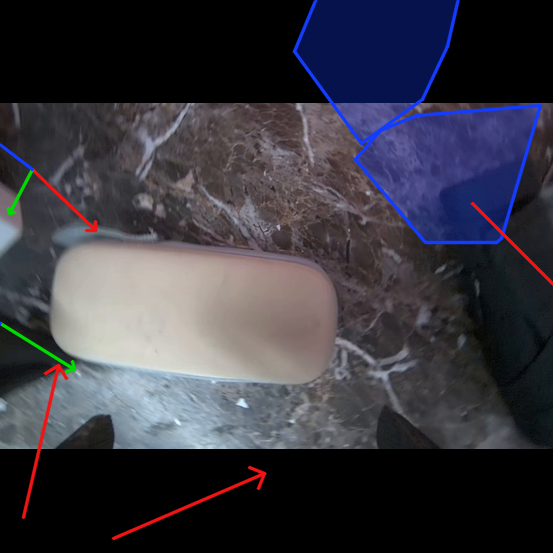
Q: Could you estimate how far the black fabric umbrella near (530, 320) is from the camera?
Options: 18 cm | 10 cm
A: 18 cm
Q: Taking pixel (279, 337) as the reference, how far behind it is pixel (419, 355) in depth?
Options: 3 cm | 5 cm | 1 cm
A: 5 cm
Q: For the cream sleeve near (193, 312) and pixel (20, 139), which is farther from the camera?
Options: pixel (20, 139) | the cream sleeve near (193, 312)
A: pixel (20, 139)
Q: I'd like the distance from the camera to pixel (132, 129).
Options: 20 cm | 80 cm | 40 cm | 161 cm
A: 20 cm
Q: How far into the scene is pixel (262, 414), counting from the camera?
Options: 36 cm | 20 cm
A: 20 cm
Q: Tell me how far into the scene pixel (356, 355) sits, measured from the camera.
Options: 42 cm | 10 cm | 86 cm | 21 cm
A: 21 cm
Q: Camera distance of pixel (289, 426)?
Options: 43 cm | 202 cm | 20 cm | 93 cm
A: 20 cm
